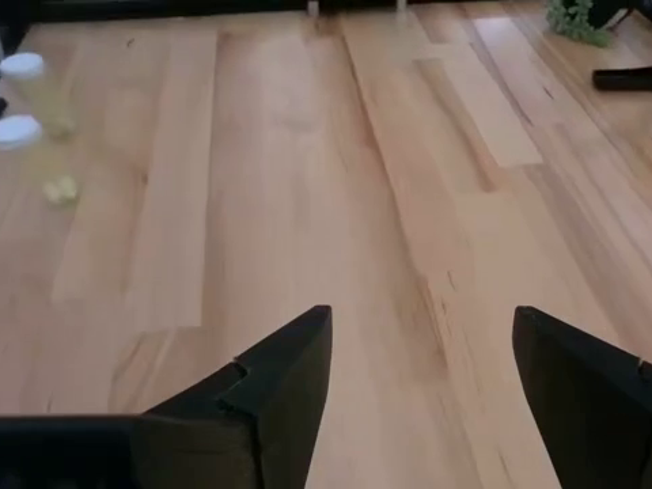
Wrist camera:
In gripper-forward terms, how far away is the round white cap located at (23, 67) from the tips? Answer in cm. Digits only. 25.2
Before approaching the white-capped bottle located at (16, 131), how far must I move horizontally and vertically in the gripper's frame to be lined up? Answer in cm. left: 24.7, up: 2.8
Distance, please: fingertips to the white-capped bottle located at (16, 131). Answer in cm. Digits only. 31.2
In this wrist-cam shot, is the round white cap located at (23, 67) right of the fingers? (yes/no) No
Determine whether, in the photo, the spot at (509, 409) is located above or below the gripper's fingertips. Below
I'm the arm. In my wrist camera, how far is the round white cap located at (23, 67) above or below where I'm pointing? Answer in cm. up: 6.7
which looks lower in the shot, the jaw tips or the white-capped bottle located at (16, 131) The jaw tips
